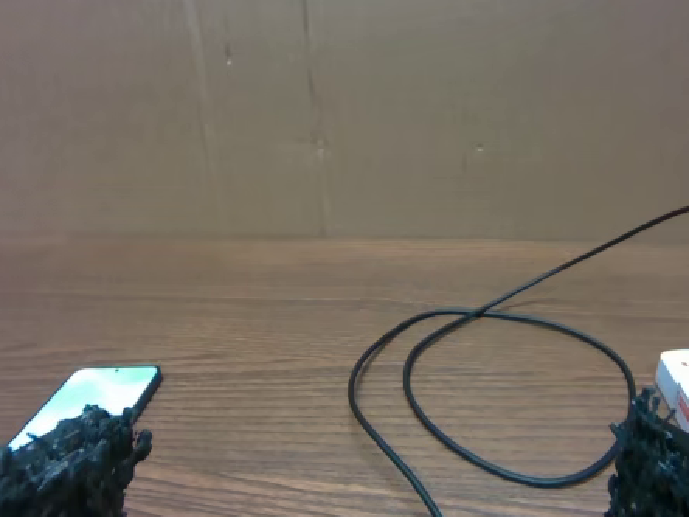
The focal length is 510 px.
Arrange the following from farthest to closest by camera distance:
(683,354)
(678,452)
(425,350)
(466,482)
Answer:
(425,350) → (683,354) → (466,482) → (678,452)

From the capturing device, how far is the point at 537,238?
600 millimetres

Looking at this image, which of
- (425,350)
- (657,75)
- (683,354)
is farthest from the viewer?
(657,75)

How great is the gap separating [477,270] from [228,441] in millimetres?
312

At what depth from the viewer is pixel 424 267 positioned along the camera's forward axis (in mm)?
562

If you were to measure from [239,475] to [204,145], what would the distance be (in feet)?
1.46

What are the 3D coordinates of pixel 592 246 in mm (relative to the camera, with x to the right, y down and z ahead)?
(291, -15, 570)

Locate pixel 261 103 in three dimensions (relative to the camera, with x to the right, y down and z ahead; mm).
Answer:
(-99, -188, 615)

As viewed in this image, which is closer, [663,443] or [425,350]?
[663,443]

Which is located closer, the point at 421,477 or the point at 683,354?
the point at 421,477

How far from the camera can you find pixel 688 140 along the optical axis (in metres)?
0.52

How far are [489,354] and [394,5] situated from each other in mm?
380

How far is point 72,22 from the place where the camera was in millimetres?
629

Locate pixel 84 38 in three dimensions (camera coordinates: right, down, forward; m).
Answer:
(-0.317, -0.271, 0.634)

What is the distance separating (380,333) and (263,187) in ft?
0.96

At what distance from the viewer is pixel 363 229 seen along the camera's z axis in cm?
65.0

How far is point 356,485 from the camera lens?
1.023 feet

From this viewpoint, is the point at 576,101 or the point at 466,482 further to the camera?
the point at 576,101

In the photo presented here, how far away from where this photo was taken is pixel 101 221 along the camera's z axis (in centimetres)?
73.9

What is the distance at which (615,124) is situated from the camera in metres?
0.53

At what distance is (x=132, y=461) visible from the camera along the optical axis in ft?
0.32

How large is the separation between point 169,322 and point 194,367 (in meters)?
0.09

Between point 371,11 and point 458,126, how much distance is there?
6.22 inches
